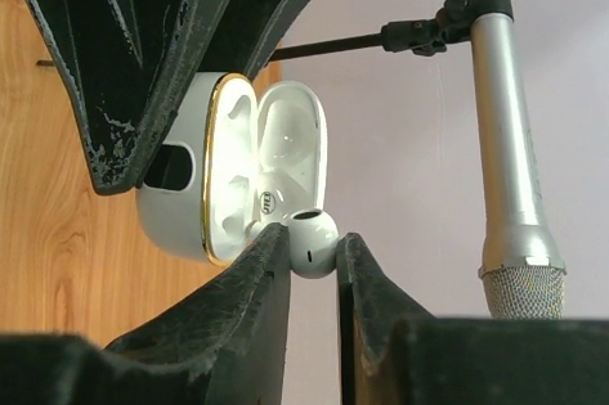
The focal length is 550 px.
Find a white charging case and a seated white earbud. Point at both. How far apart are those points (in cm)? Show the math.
White charging case: pixel (242, 157), depth ~ 15.2 cm
Seated white earbud: pixel (314, 234), depth ~ 14.1 cm
Difference in the image plane ~ 2.8 cm
Depth difference = 15.2 - 14.1 = 1.1 cm
Total distance = sqrt(difference in the image plane**2 + depth difference**2) = sqrt(2.8**2 + 1.1**2) = 3.0 cm
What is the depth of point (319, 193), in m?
0.161
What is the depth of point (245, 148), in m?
0.153
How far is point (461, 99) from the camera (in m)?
0.704
